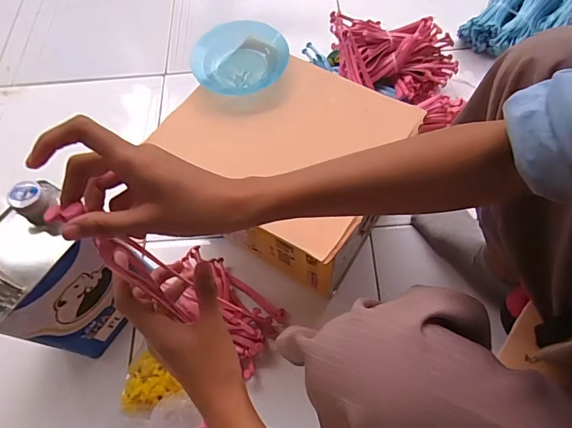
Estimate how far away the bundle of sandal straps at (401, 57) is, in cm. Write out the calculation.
Endpoints: (338, 62), (457, 62)
Physical size ≈ 23.0 cm
Apparent size = 457 - 338 = 119 px
Focal length ≈ 410 px
Depth = focal length × physical size / apparent size = 410 × 23.0 / 119 = 79.2 cm
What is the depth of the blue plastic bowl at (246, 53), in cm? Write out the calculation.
Endpoints: (191, 57), (289, 57)
Physical size ≈ 13.2 cm
Apparent size = 289 - 191 = 98 px
Depth = focal length × physical size / apparent size = 410 × 13.2 / 98 = 55.2 cm
